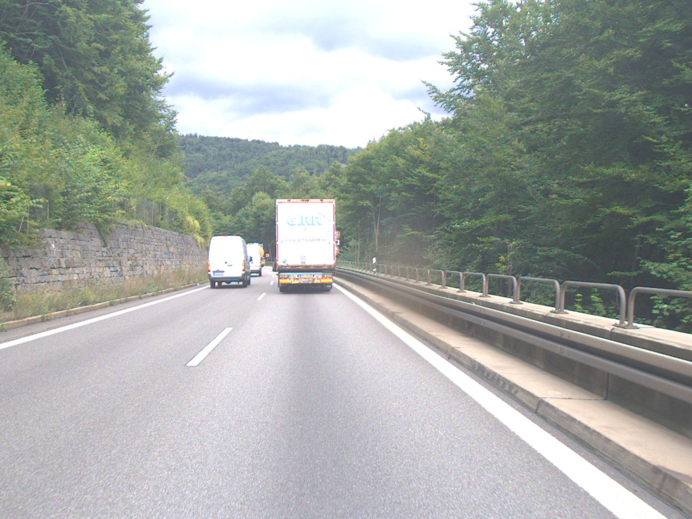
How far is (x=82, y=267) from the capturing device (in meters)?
25.7

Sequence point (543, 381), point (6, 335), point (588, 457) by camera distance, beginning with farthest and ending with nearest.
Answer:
point (6, 335) > point (543, 381) > point (588, 457)

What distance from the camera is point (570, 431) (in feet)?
22.8

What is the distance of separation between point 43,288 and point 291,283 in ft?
42.5

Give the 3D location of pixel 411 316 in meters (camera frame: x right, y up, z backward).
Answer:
(1.58, -1.30, -18.69)

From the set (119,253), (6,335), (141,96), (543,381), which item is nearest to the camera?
(543,381)

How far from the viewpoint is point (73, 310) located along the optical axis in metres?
20.0

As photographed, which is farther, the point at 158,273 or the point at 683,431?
the point at 158,273

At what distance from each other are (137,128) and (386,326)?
40971mm

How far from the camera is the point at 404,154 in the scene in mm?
51861

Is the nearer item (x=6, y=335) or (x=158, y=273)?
(x=6, y=335)

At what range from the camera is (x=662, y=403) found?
6809 mm

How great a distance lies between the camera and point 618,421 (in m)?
6.74

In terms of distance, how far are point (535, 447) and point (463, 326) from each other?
344 inches

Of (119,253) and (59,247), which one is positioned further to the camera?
(119,253)

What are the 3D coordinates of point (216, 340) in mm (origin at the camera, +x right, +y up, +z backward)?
(-2379, -1422, -14002)

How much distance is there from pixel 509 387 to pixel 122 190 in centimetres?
2699

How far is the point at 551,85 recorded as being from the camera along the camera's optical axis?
2325cm

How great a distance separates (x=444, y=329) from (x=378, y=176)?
165 ft

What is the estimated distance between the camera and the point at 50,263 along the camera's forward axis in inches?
876

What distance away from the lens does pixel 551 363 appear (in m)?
9.75

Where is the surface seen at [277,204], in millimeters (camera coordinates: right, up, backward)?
(-2867, 2174, -31769)

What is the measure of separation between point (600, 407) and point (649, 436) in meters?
1.25
